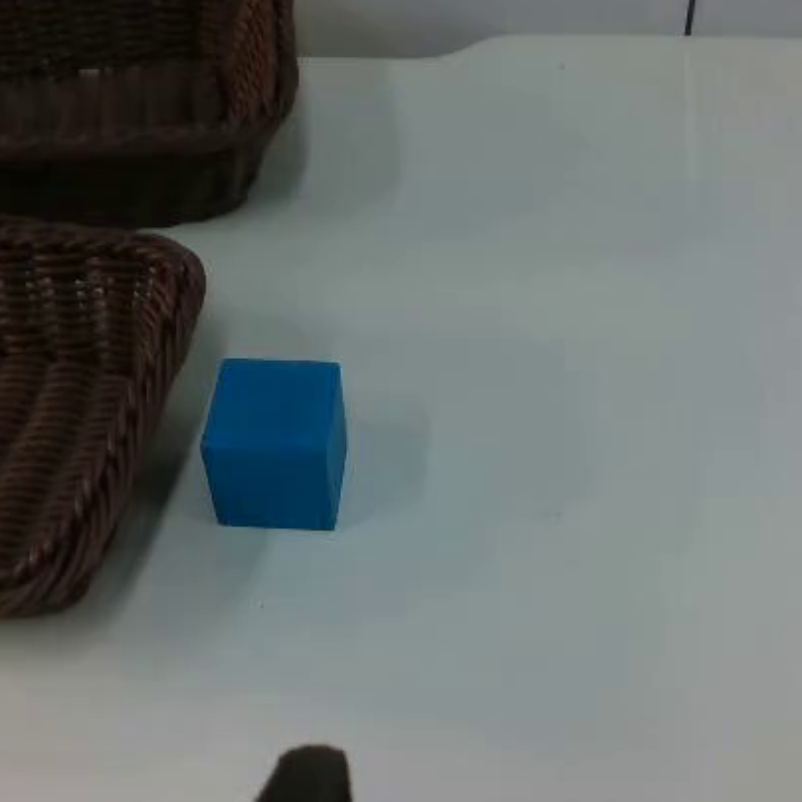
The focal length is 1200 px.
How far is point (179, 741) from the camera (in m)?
0.437
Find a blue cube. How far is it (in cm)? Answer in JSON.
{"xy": [276, 446], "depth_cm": 46.0}
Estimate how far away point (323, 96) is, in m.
0.698
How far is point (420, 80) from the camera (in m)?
0.703
